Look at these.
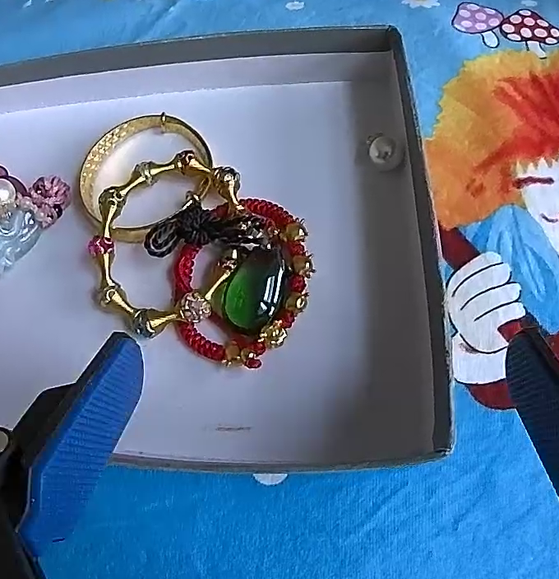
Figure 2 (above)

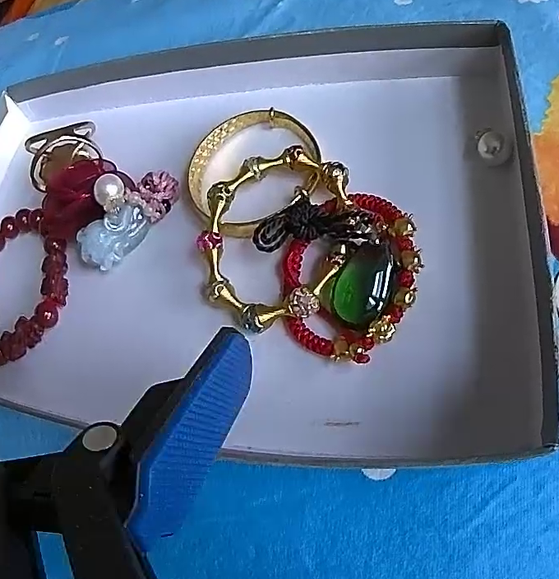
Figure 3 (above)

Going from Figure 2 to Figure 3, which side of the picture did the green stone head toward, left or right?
Right

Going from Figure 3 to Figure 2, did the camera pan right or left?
Right

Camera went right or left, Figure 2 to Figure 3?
Left

